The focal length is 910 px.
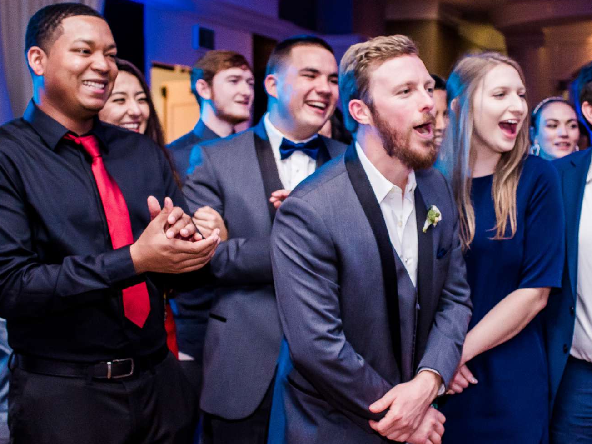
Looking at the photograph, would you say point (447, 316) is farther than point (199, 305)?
No

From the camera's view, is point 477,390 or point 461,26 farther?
point 461,26

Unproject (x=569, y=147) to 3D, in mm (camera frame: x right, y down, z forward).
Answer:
(1291, -354, 4228)

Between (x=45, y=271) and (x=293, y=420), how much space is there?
638 mm

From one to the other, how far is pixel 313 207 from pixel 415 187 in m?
0.31

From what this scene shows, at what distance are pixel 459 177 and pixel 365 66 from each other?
50 cm

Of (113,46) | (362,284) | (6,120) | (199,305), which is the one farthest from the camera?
(6,120)

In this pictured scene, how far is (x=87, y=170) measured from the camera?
90.1 inches

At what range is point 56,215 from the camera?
87.0 inches

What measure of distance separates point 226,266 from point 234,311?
0.48 feet

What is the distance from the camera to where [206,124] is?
4.03 m

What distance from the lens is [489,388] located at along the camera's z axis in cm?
234

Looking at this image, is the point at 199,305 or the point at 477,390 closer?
the point at 477,390

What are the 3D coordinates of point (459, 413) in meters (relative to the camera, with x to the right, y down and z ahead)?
(0.43, 0.50, 2.36)

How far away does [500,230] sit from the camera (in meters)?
2.36

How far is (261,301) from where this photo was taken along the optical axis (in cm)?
256

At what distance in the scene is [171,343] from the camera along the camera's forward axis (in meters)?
3.24

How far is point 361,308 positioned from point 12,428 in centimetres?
89

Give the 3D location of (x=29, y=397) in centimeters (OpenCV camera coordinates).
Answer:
(-61, 41, 218)

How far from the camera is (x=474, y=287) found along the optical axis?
2420 millimetres

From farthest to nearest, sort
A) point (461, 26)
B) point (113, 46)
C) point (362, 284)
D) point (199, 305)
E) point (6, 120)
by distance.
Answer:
point (461, 26) → point (6, 120) → point (199, 305) → point (113, 46) → point (362, 284)

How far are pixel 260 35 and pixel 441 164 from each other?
6.06 m

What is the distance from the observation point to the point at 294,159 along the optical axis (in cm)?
278
